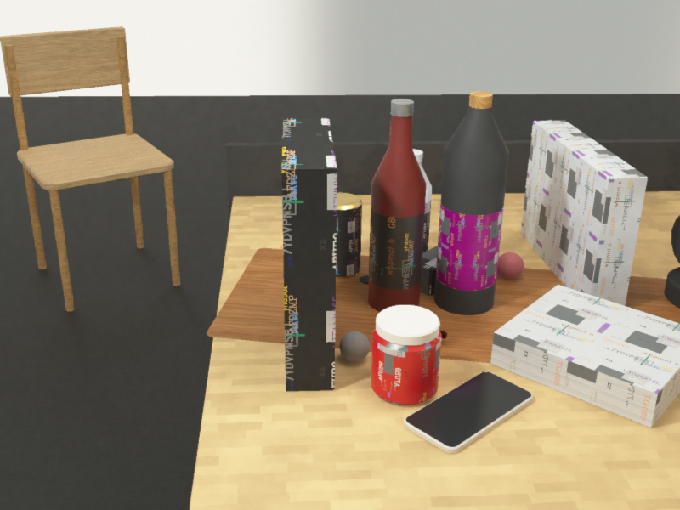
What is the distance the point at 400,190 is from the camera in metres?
1.107

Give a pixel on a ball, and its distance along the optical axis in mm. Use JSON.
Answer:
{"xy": [354, 346], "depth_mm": 1045}

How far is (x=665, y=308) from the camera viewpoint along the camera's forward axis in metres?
1.209

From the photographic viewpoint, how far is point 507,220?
151.7 cm

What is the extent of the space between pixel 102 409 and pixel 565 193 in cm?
151.5

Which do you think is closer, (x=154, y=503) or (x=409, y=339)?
(x=409, y=339)

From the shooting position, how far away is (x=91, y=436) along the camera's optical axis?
2157 millimetres

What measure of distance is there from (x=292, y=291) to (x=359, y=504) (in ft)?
0.828

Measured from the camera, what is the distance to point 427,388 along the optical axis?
38.30 inches

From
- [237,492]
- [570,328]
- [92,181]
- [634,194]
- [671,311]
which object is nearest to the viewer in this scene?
[237,492]

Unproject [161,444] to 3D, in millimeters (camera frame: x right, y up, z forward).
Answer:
(-461, -491, 2128)

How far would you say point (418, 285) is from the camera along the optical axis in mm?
1188

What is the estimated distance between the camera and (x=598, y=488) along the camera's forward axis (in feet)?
2.790

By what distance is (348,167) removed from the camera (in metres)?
1.612

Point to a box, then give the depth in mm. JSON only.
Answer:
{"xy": [581, 210], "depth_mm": 1199}

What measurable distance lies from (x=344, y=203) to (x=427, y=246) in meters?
0.165

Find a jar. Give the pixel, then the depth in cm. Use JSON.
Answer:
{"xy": [405, 354], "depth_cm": 94.4}

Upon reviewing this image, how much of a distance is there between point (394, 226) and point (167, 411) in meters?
1.343

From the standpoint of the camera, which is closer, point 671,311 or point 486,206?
point 486,206

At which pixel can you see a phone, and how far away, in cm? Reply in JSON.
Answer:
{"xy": [467, 411], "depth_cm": 95.6}

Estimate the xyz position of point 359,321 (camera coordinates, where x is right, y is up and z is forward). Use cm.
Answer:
(2.8, -9.4, 116.4)
